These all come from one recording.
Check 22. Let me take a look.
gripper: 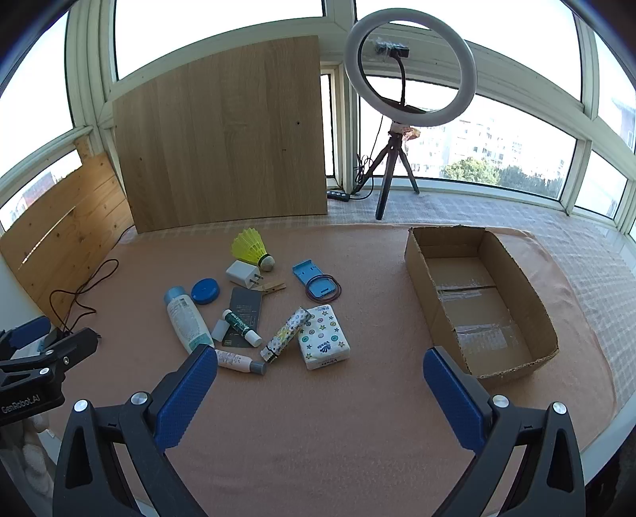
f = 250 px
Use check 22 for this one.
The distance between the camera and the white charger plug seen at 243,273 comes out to 378 millimetres.
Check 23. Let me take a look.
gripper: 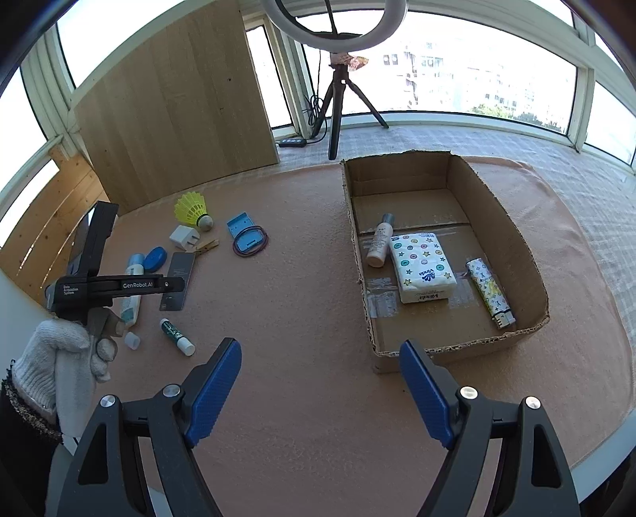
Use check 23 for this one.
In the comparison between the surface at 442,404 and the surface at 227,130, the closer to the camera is the surface at 442,404.
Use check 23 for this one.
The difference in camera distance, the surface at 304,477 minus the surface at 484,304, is -51 millimetres.
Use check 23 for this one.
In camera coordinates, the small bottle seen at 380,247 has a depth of 254 millimetres.
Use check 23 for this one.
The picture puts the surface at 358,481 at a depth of 150 millimetres.
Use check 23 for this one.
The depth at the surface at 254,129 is 409 millimetres.
